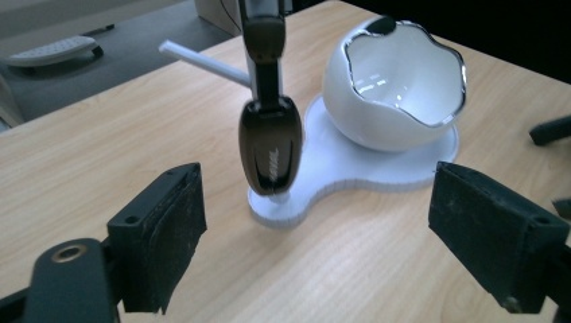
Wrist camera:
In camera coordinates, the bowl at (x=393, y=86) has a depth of 0.33 meters.
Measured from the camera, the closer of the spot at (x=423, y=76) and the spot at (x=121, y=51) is the spot at (x=423, y=76).
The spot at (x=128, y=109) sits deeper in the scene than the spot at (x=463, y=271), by 0.15 meters.
